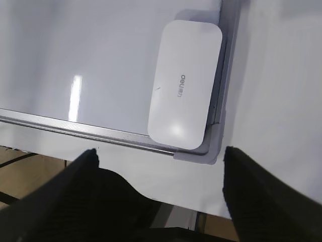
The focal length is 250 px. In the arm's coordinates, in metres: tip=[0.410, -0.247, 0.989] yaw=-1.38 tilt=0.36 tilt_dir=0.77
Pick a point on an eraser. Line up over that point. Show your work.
Eraser: at (185, 83)
Spot straight below the gripper: (184, 119)
Offset right in the image ≈ 0.000 m
Offset up in the image ≈ 0.038 m
Image right, in the arm's axes = (cos(yaw), sin(yaw)) = (cos(-1.38), sin(-1.38)) = (0.190, -0.982)
Image up, in the arm's axes = (-sin(yaw), cos(yaw)) = (0.982, 0.190)
Move = offset right · image right + offset up · image up = 0.000 · (0.190, -0.982) + 0.038 · (0.982, 0.190) = (0.037, 0.007) m
Goal = tip + move = (0.410, -0.247) + (0.037, 0.007) = (0.447, -0.240) m
Length of the move = √(0.037² + 0.007²) = 0.038 m
Already lined up (within 0.02 m)? 0.038 ≥ 0.02, so no
